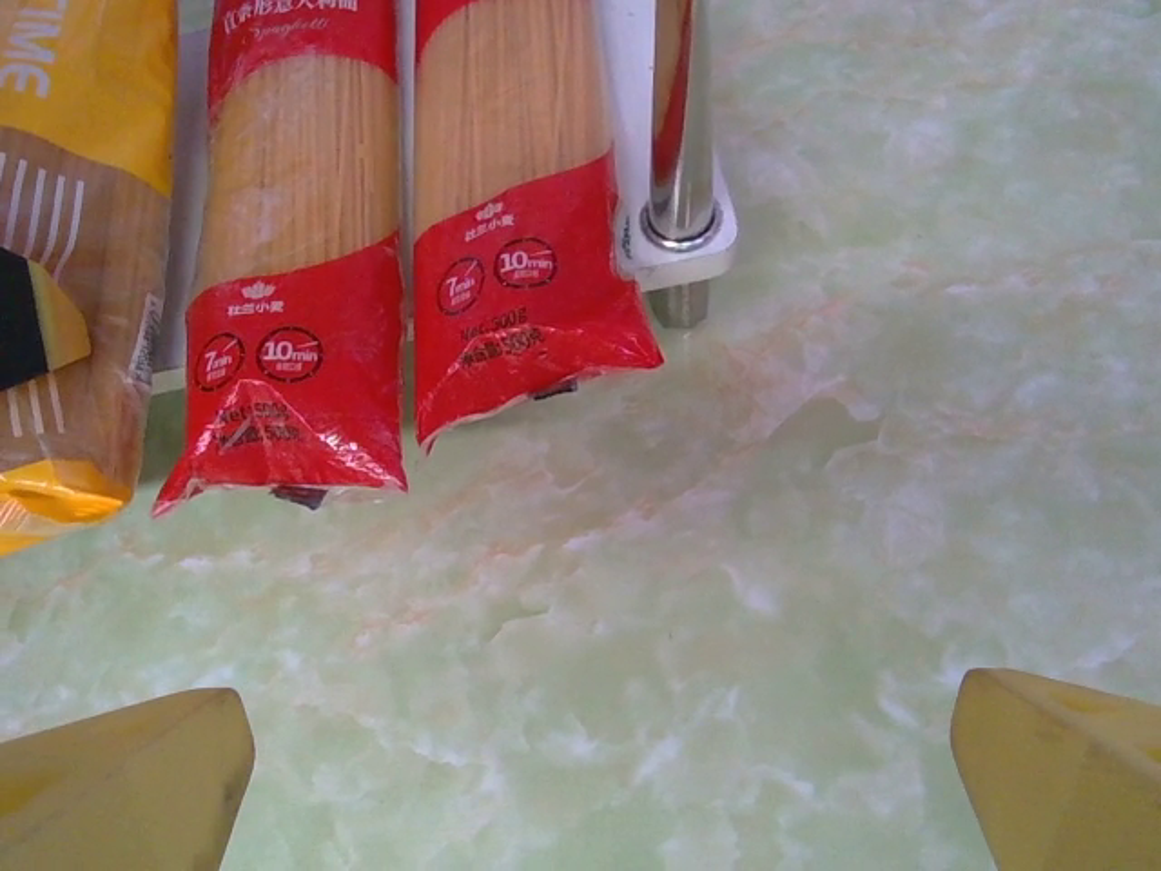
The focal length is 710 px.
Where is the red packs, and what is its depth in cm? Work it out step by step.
Pixel: (292, 238)
Endpoints: (198, 257), (398, 257)
Span in the image = 398 − 198 = 200 px
Actual span ≈ 7.4 cm
Distance = focal length × actual span ÷ span in the image = 710 × 7.4 ÷ 200 = 26.3 cm
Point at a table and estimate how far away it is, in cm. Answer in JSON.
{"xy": [871, 456], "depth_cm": 29.5}
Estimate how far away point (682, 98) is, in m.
0.21
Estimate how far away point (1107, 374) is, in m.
0.29
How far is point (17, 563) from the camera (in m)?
0.33
